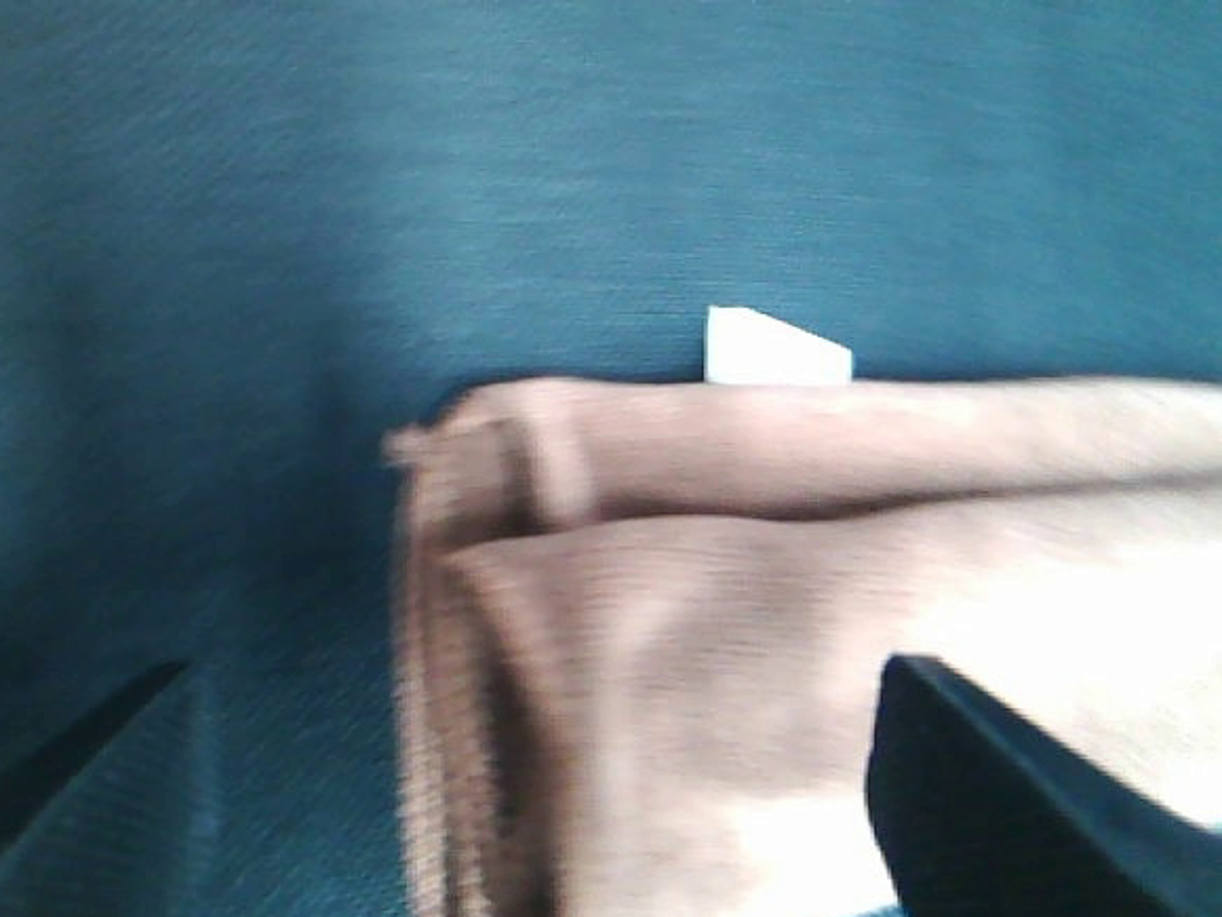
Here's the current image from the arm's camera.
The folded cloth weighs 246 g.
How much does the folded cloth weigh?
246 g
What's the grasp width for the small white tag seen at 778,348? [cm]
1.2
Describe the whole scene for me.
A folded piece of pinkish-tan fabric with stitched edges lies on a dark teal surface, and a small white piece sticks out from behind its top edge. Two dark gripper fingers reach in from the bottom of the view, one of them over the fabric. The image is a bit blurry, and parts of the fabric are washed out by bright light.
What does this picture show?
It shows a gripper's dark fingers close to a folded tan cloth on a blue-green surface.
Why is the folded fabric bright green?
The folded fabric isn't green; it's a pinkish tan.
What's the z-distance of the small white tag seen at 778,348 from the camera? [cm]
19.1
